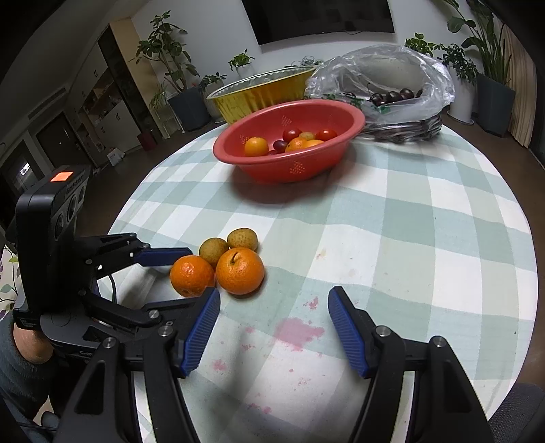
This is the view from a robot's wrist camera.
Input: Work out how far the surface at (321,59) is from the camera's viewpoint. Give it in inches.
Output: ~56.2 in
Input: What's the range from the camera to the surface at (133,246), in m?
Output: ~0.165 m
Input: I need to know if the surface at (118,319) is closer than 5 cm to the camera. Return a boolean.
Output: false
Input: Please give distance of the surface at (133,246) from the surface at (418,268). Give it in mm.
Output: ~248 mm
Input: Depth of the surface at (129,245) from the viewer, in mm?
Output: ~168 mm
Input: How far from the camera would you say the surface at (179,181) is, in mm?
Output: ~334 mm
